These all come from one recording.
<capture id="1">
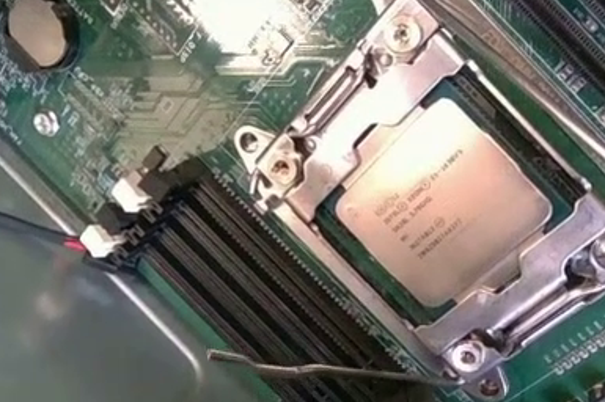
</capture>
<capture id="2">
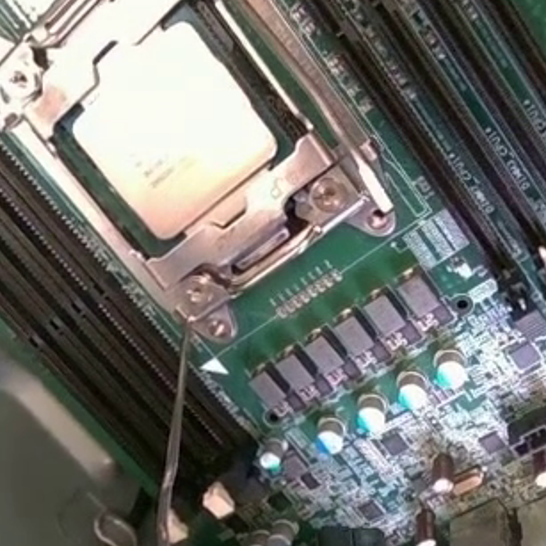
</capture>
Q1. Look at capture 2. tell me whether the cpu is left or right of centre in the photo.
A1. left

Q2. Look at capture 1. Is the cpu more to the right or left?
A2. right

